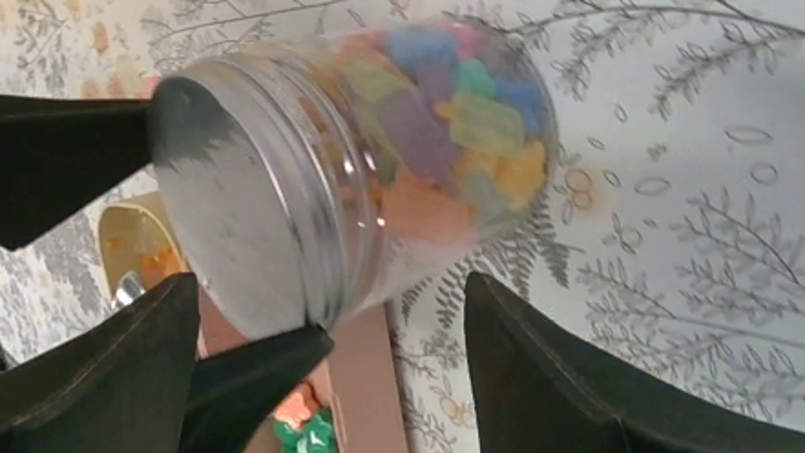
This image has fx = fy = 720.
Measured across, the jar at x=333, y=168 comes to 7.6 cm.
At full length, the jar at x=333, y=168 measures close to 12.7 cm.
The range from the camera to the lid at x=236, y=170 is 18.1 cm.
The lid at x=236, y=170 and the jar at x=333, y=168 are 2.5 cm apart.
